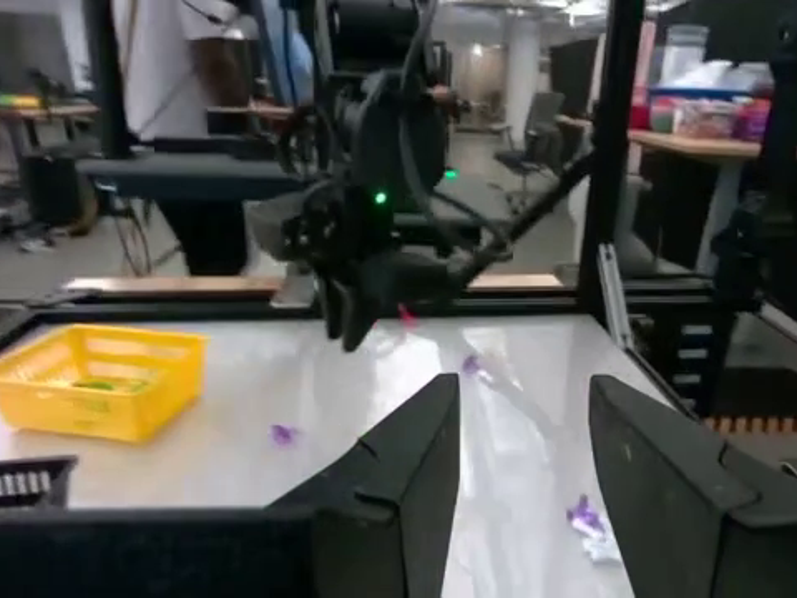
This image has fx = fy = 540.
How far must the end effector move forward until its tips are level with the black basket seen at [5, 484]? (Unit: metres) 0.192
Checking alignment with the black basket seen at [5, 484]: does the arm go left or right? left
